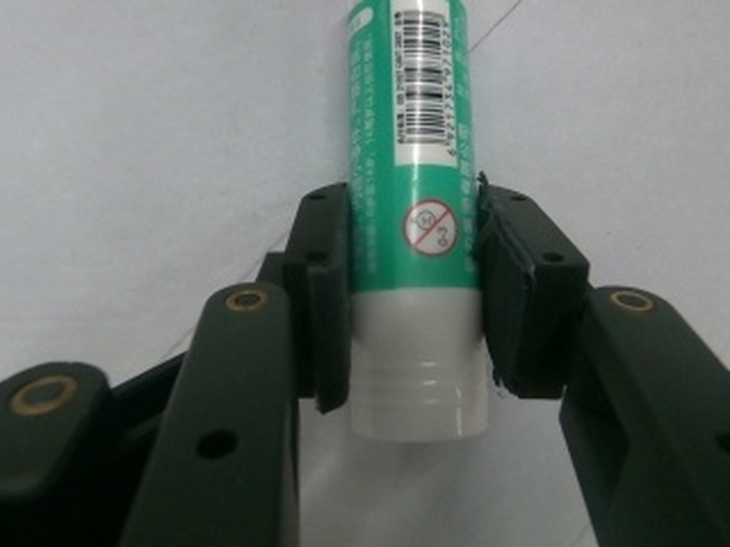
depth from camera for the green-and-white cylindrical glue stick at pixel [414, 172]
8.2 cm
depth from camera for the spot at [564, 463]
10.7 cm
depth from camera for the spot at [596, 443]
6.5 cm
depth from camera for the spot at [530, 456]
10.7 cm
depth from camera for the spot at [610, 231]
11.4 cm
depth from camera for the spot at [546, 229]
7.6 cm
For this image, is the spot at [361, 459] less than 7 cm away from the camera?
no
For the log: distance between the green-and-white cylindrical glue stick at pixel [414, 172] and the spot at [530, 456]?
6.8 cm
